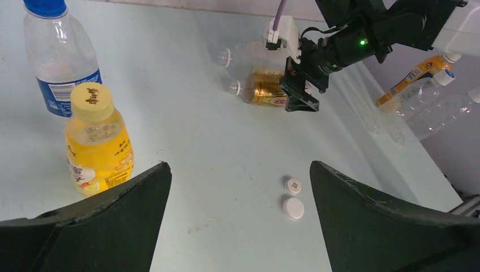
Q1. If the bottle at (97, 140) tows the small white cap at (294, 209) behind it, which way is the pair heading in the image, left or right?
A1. left

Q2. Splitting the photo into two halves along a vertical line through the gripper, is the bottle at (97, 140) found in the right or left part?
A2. left

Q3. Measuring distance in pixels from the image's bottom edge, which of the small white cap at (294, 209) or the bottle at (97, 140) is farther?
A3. the bottle

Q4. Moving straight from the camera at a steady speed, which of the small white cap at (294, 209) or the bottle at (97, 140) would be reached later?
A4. the small white cap

